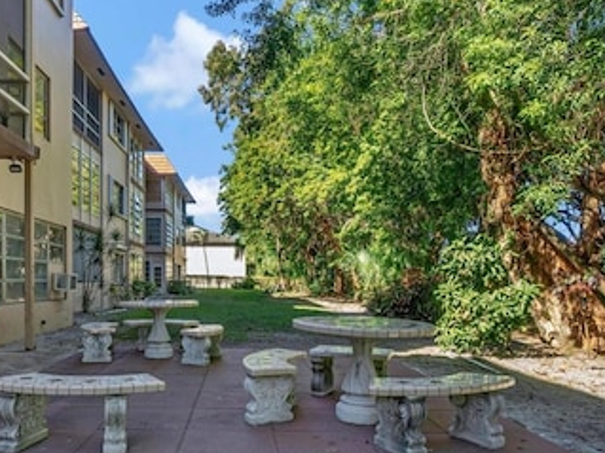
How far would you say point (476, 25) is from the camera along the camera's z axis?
22.9 feet

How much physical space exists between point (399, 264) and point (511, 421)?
21.6 feet

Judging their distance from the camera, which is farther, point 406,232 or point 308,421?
point 406,232

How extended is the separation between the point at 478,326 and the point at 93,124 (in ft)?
40.6

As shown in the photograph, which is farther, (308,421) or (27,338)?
(27,338)

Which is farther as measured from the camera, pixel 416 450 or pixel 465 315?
pixel 465 315

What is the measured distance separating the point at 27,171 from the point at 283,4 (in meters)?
6.72

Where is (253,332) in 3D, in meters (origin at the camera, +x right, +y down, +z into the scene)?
(-1.05, 2.20, 10.35)

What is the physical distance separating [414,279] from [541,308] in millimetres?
4342

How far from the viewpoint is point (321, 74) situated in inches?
458

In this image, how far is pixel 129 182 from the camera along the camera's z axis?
19.3m

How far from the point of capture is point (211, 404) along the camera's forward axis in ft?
15.2

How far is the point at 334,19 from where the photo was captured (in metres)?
9.92

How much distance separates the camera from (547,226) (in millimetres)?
8826

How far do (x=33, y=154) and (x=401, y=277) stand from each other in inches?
358

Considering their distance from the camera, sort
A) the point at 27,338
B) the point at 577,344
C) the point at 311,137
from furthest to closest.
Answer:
the point at 311,137
the point at 577,344
the point at 27,338

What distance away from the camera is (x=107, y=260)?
15728mm

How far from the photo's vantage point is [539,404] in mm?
5475

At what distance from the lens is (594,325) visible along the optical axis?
8913mm

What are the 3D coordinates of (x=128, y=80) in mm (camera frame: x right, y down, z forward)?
(-5820, -4743, 17000)

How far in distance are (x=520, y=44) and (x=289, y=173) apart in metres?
14.3

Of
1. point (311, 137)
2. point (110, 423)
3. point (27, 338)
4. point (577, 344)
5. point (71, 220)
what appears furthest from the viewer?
point (311, 137)

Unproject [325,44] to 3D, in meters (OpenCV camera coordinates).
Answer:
(0.36, -3.41, 10.32)
